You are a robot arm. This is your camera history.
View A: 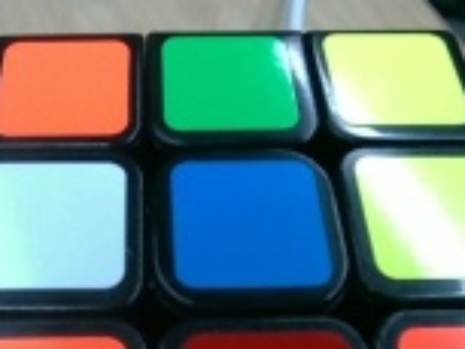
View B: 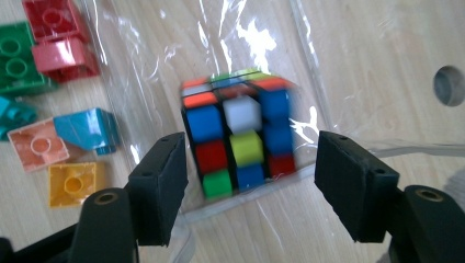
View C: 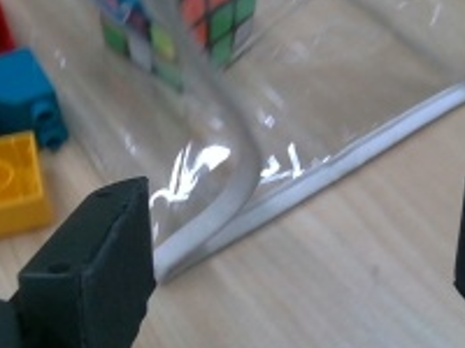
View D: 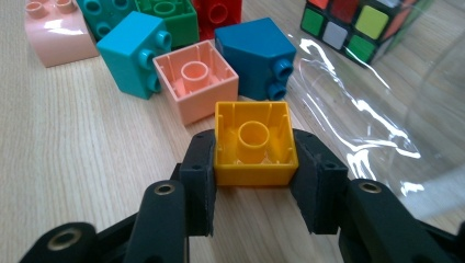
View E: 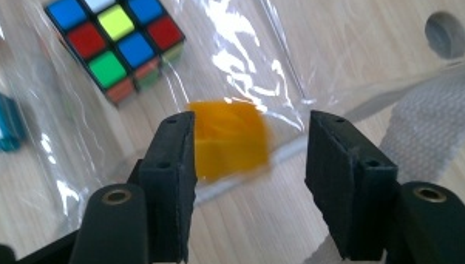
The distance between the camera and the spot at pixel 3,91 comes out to 21.1 cm.
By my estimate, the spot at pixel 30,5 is 21.9 cm from the camera.
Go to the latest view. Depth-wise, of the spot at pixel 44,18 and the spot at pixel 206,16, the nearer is the spot at pixel 44,18.
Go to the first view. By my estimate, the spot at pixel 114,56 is 9.0 cm from the camera.
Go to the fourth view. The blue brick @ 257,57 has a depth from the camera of 11.2 cm.
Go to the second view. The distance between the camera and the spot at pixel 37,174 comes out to 19.1 cm.
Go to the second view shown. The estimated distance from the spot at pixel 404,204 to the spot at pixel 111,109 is 20.9 cm.
